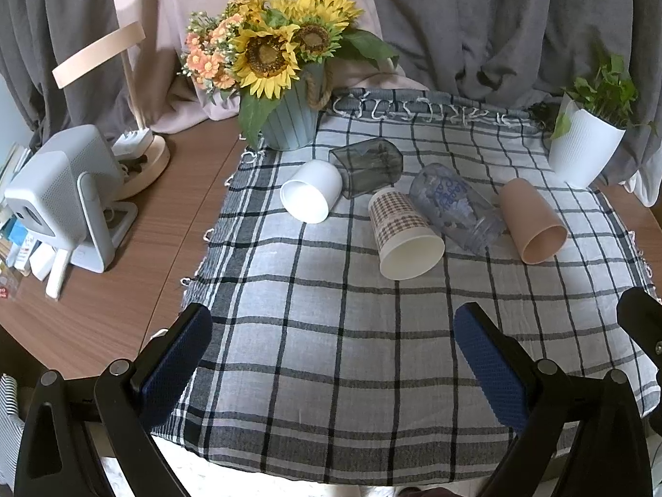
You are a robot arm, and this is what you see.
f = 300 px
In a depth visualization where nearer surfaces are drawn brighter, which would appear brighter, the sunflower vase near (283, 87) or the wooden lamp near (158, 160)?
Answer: The sunflower vase.
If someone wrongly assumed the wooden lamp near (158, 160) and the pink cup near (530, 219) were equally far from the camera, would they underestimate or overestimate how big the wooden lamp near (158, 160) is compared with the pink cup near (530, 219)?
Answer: Underestimate.
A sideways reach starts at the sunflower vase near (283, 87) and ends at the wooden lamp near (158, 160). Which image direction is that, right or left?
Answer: Left.
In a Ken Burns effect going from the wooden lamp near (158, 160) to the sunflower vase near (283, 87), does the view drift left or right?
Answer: Right.
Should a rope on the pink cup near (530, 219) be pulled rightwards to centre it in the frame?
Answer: No.
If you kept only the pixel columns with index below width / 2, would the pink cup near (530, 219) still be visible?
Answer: No.
